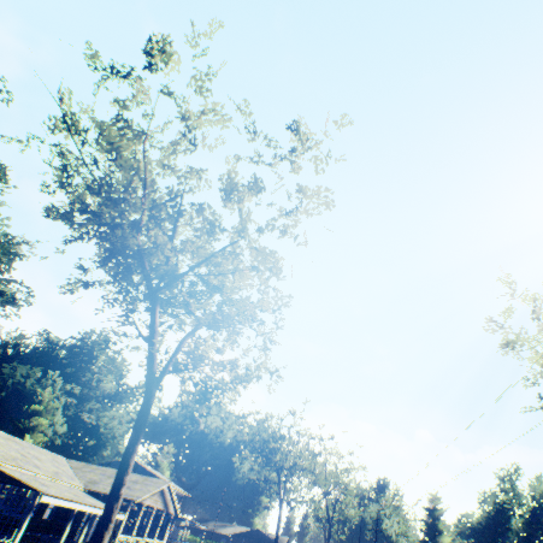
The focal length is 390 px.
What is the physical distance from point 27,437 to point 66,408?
1191cm

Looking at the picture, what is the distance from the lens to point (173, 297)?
25.6 m

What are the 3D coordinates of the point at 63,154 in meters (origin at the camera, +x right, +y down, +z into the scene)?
(-10.05, -5.48, 20.58)

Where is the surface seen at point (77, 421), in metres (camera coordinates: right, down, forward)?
(-31.51, 25.17, 63.52)

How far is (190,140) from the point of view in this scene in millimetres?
18386

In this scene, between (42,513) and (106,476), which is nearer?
(42,513)

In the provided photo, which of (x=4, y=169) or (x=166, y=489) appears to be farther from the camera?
(x=4, y=169)

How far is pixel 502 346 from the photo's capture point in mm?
22120

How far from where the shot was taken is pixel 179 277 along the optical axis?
18.9m

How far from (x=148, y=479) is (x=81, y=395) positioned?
38565 millimetres

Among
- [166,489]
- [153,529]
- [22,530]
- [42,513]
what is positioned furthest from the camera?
[153,529]

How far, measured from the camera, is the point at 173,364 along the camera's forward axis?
19.4 meters

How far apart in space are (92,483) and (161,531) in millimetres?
29288

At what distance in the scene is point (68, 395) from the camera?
61.1 meters

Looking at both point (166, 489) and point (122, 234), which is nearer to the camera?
point (122, 234)

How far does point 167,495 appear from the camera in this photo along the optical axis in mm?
34557

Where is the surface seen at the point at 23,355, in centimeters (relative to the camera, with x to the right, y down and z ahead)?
(-4087, 1463, 6645)

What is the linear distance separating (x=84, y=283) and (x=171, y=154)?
31.6 feet

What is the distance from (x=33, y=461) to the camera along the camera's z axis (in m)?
26.5

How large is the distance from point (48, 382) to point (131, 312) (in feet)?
141

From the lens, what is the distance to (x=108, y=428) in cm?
6129

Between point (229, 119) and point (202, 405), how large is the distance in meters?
15.1

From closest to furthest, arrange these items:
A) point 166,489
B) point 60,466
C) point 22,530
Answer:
point 22,530 → point 60,466 → point 166,489
